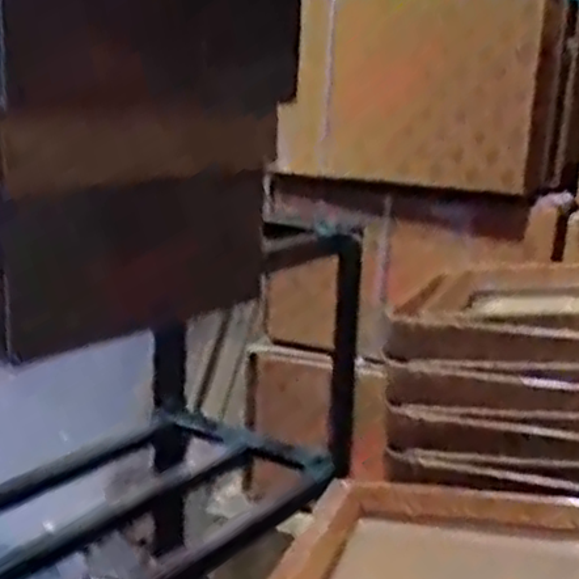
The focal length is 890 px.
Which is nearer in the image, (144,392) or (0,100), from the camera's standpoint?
(0,100)

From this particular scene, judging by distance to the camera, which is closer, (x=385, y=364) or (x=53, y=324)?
(x=385, y=364)

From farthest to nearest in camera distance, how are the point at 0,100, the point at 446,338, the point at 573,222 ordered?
1. the point at 573,222
2. the point at 446,338
3. the point at 0,100

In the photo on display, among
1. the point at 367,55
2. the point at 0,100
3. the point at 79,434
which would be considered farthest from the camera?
the point at 79,434

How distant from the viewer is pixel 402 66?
0.918 m

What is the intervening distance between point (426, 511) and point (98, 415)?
462mm

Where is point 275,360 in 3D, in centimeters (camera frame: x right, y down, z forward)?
(-1.8, 9.3, 114.2)

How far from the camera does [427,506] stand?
0.683 metres

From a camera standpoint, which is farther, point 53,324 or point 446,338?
point 53,324

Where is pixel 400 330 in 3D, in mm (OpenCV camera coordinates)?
(86, 33, 694)

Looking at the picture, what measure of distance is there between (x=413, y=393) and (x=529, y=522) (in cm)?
13.0

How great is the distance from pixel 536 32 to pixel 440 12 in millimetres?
96

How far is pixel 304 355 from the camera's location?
43.87 inches

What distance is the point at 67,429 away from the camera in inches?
41.49

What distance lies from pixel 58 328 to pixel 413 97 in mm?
462

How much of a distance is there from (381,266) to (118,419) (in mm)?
354

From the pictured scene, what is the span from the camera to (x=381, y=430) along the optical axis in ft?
2.409

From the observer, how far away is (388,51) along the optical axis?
3.034ft

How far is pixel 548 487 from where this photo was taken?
68.5cm

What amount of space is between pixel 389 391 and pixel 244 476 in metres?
0.497

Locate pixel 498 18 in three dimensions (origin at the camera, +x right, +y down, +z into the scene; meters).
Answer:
(0.192, -0.248, 0.848)

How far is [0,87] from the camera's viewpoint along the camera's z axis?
363 millimetres

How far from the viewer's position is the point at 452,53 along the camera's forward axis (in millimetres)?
883
